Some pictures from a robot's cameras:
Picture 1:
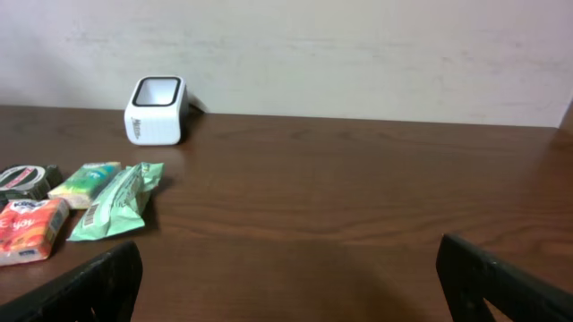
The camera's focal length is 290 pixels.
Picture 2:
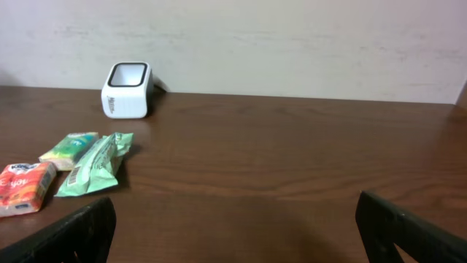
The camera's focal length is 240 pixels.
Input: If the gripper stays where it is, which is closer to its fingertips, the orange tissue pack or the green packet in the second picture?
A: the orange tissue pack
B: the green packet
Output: B
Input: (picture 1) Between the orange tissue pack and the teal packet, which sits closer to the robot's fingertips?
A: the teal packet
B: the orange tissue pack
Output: A
